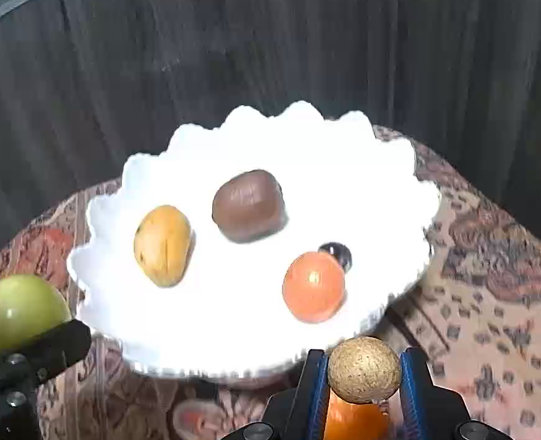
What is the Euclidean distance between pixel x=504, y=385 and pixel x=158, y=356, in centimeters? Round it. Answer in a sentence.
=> A straight line from pixel x=504, y=385 to pixel x=158, y=356 would be 22 cm long.
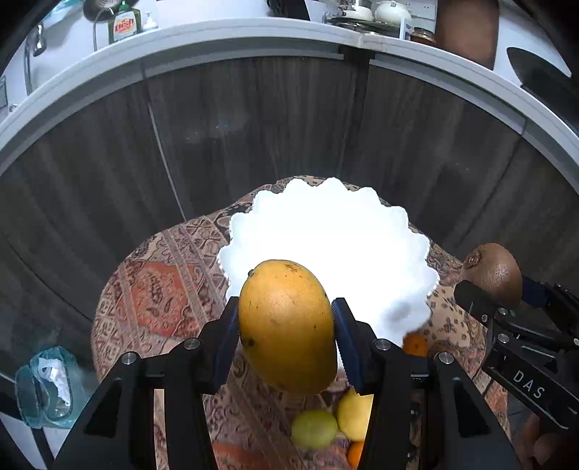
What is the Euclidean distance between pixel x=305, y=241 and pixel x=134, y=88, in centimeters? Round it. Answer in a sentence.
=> A straight line from pixel x=305, y=241 to pixel x=134, y=88 would be 37 cm long.
